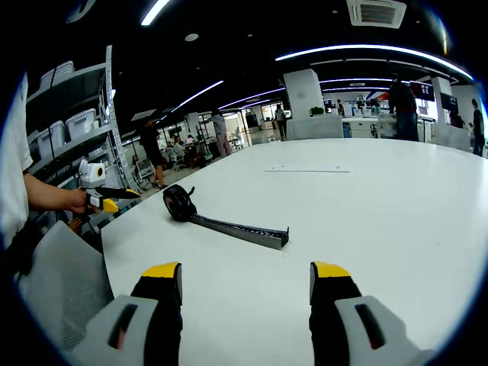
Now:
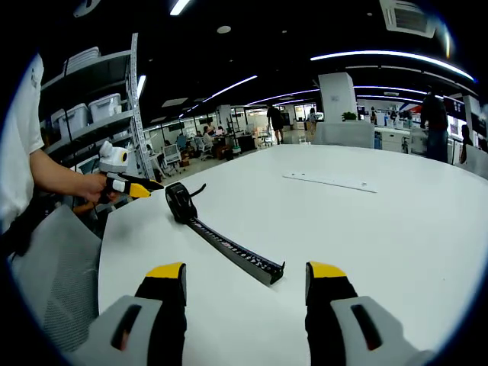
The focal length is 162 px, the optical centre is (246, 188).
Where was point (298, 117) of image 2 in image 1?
[265, 117]
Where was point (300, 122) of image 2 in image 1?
[268, 122]
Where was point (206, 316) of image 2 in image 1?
[236, 287]
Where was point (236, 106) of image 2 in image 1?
[204, 113]
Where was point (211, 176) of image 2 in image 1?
[196, 180]
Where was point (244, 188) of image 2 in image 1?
[232, 185]
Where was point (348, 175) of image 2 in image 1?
[322, 162]
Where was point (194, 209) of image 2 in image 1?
[192, 206]
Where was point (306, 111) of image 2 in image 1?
[273, 111]
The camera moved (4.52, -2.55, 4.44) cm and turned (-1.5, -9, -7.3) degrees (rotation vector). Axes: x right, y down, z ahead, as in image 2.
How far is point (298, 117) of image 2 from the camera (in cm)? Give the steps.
In image 1: (265, 117)
Lens distortion: too large to triangulate
Depth: about 500.3 cm
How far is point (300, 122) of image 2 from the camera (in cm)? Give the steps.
In image 1: (268, 122)
Lens distortion: too large to triangulate
Depth: about 498.9 cm
